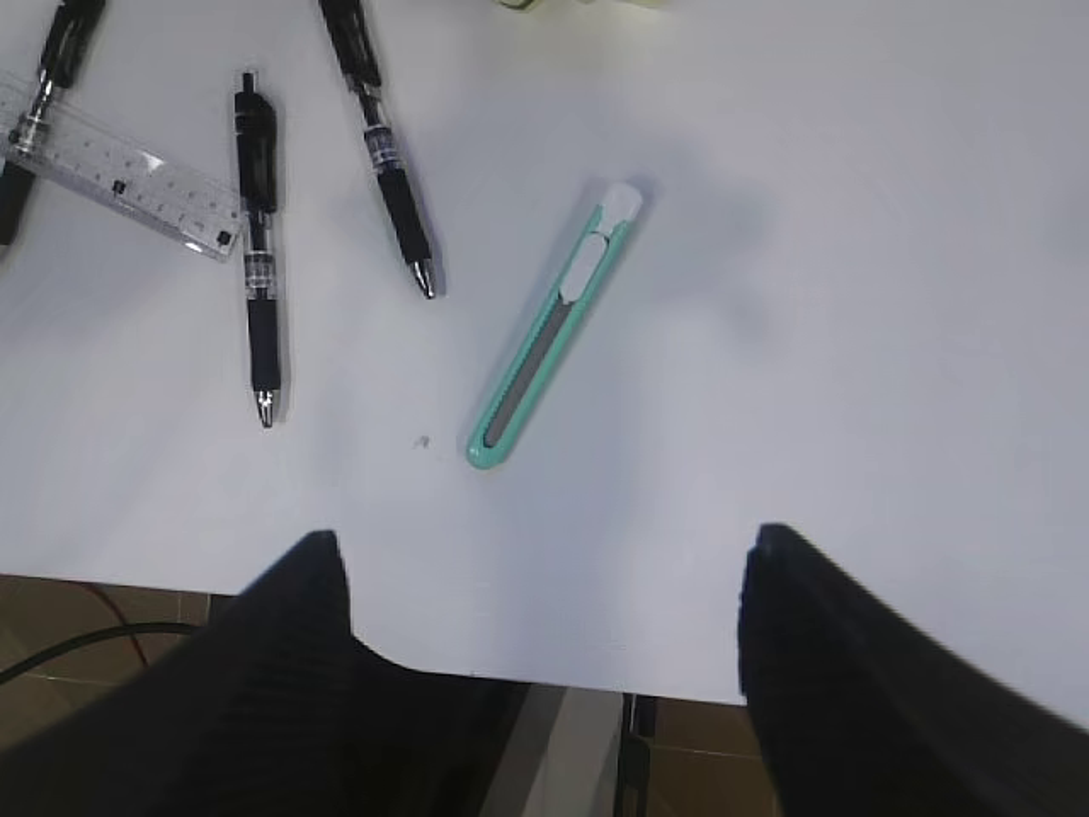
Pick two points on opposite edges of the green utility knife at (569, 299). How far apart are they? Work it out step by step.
Real size ≈ 12.8 cm
Edges: (477, 467), (631, 187)
Size in pixels = √((631 - 477)² + (467 - 187)²) = 320 px
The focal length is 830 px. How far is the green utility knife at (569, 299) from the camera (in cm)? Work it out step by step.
Depth = focal length × real size / size in pixels = 830 × 12.8 / 320 = 33.2 cm
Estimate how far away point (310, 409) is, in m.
0.36
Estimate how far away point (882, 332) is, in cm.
32.3
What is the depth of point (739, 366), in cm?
33.1
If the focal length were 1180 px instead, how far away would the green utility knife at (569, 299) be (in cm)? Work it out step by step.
Depth = focal length × real size / size in pixels = 1180 × 12.8 / 320 = 47.2 cm
